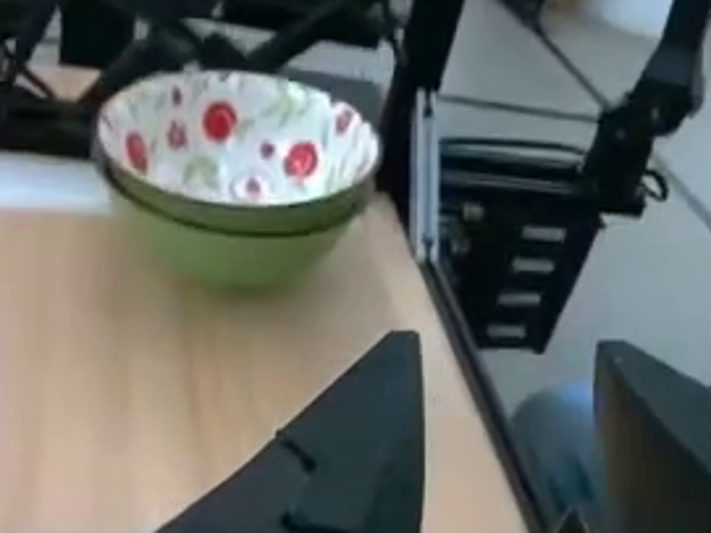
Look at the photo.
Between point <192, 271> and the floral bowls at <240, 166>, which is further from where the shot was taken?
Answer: floral bowls at <240, 166>
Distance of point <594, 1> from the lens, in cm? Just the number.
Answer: 423.3
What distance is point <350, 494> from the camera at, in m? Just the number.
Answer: 0.067
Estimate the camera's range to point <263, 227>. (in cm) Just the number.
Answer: 32.9
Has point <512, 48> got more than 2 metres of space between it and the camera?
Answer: Yes.
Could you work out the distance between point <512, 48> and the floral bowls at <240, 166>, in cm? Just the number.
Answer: 357.8
